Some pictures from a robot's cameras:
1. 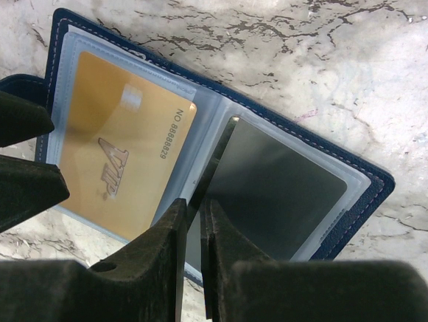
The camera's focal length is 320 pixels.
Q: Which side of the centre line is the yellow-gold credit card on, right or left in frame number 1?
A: Left
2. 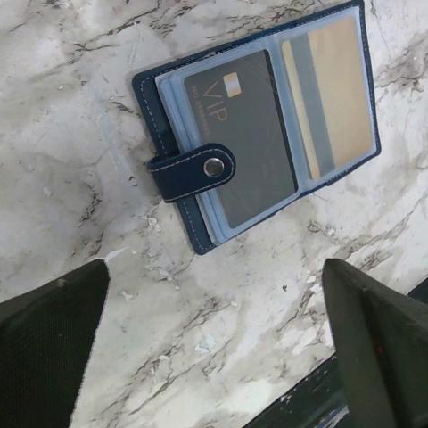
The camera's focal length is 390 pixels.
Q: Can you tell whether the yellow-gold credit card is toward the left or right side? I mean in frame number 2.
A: Right
